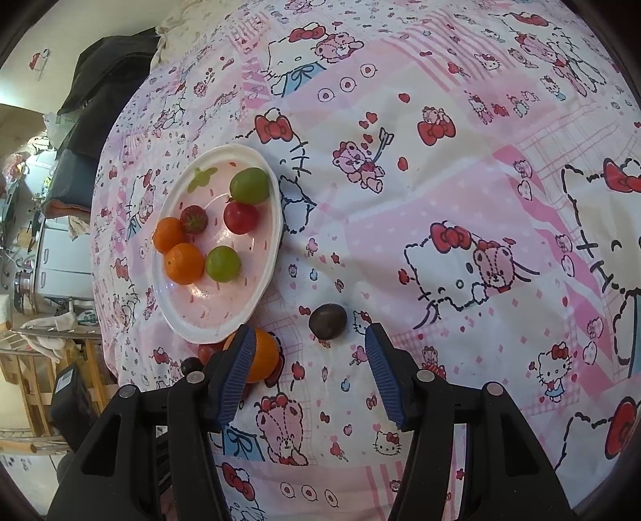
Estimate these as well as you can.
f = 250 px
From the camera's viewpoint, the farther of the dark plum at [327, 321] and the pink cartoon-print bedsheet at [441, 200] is the dark plum.
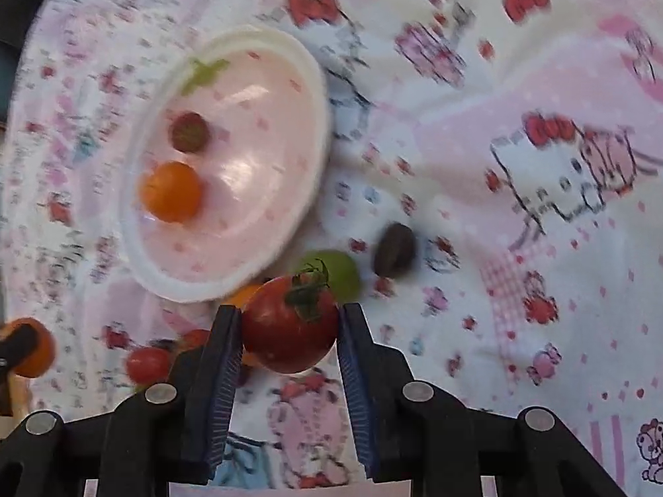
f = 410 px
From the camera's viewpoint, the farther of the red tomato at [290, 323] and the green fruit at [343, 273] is the green fruit.
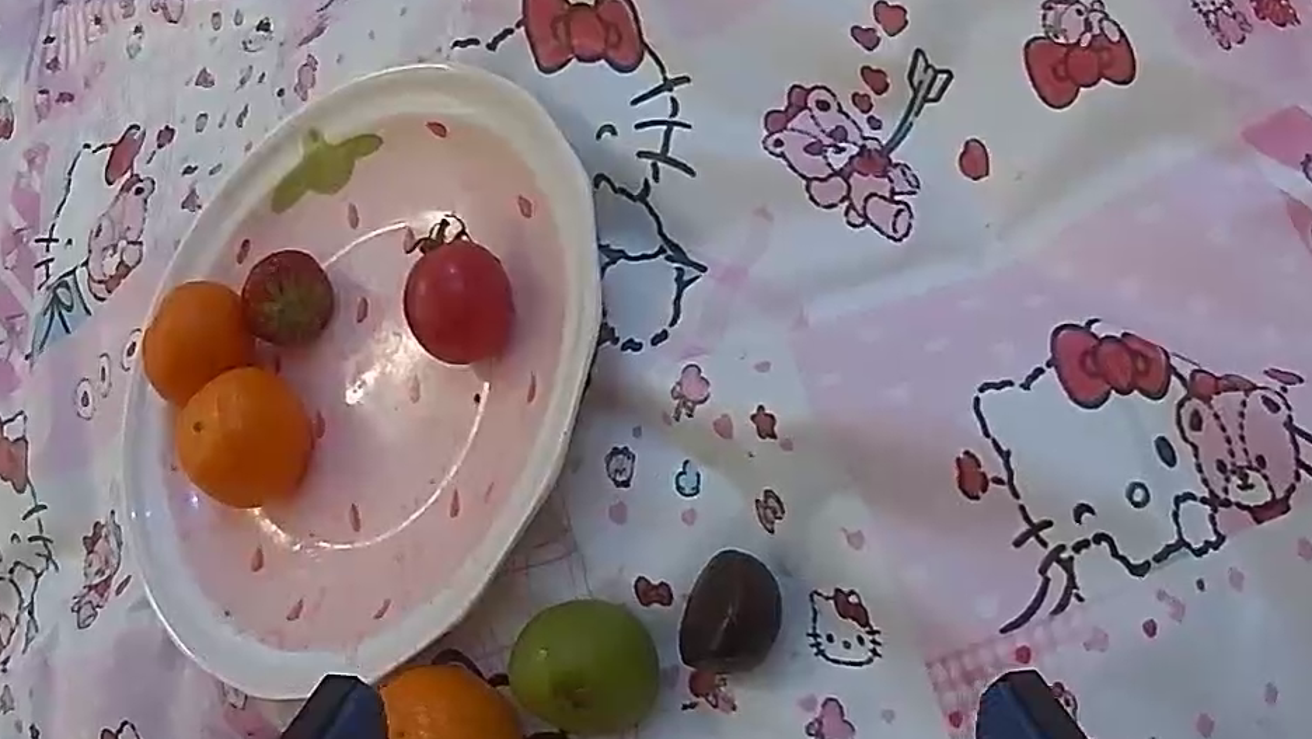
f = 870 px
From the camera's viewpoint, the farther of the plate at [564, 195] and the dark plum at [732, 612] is the plate.
